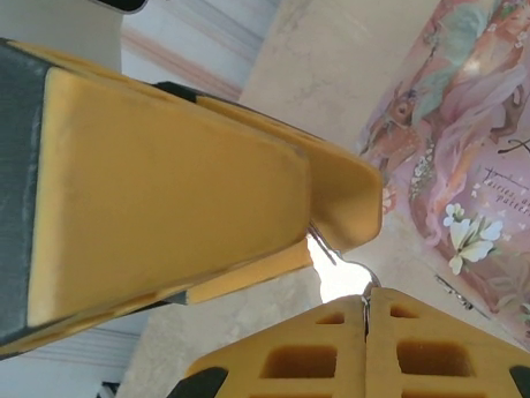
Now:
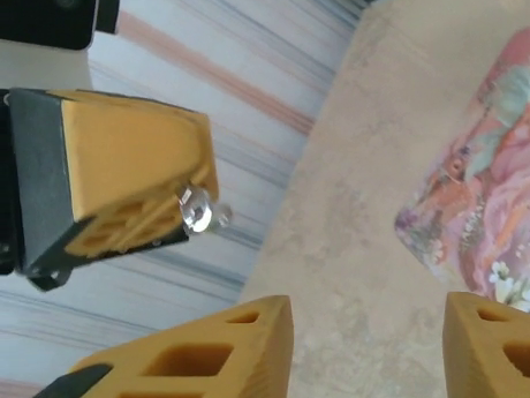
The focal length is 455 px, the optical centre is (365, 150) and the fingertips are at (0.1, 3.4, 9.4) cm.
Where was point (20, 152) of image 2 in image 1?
out of view
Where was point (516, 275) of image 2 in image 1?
[473, 215]
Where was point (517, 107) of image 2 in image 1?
[466, 45]
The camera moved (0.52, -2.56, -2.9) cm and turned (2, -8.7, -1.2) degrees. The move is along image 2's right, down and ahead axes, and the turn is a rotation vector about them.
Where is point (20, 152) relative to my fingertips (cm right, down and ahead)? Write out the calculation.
Match in image 1: out of view, so can't triangulate
Depth ≈ 14.6 cm
Right of the camera = (x − centre x) × depth / focal length = (20 − 365) × 14.6 / 455 = -11.1 cm
Down from the camera = (y − centre y) × depth / focal length = (152 − 150) × 14.6 / 455 = 0.1 cm
Offset = (right, down, depth) − fingertips = (-11.1, 0.1, 14.6) − (0.1, 3.4, 9.4) = (-11.2, -3.3, 5.2) cm
Would closing now pinch that exact spot? no
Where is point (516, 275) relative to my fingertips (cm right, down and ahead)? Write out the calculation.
Match in image 1: (473, 215)
Lens distortion: small
With the camera's turn undone = (473, 215) rotated by (-2, 8.7, 1.2) degrees = (549, 238)
Parallax in y = 238 − 275 = -37 px
Pixels from centre = 238 − 150 = 88 px
Depth = (focal length × move down − pixels from centre × move ahead) / parallax = (455 × (-2.56) − 88 × (-2.9)) / (-37) = (-1164.8 − (-255.2)) / (-37) = -909.6 / (-37) = 24.6 cm
Right of the camera = (x − centre x) × depth / focal length = (516 − 365) × 24.6 / 455 = 8.2 cm
Down from the camera = (y − centre y) × depth / focal length = (275 − 150) × 24.6 / 455 = 6.8 cm
Offset = (right, down, depth) − fingertips = (8.2, 6.8, 24.6) − (0.1, 3.4, 9.4) = (8.1, 3.4, 15.2) cm
Would closing now pinch that exact spot? no
